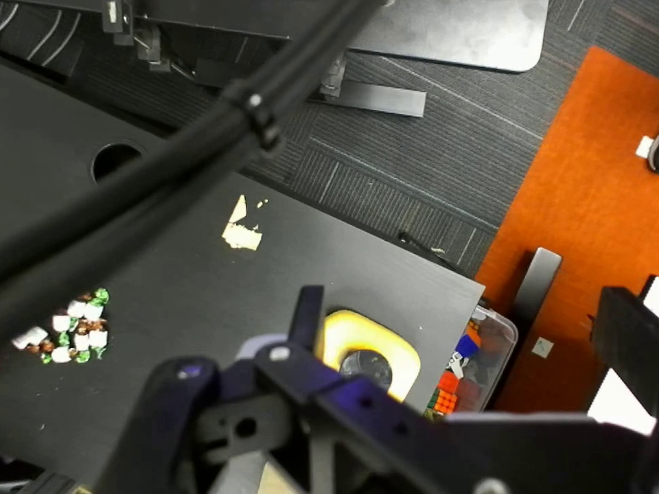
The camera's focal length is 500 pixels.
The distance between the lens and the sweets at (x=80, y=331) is 72.5 centimetres.
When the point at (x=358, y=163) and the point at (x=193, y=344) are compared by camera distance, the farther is the point at (x=358, y=163).
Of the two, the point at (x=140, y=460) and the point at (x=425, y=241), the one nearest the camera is the point at (x=140, y=460).
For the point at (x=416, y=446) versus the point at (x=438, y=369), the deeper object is the point at (x=438, y=369).
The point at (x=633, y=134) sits 150.0 centimetres from the camera.
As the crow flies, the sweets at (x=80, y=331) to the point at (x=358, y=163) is 98.1 centimetres.
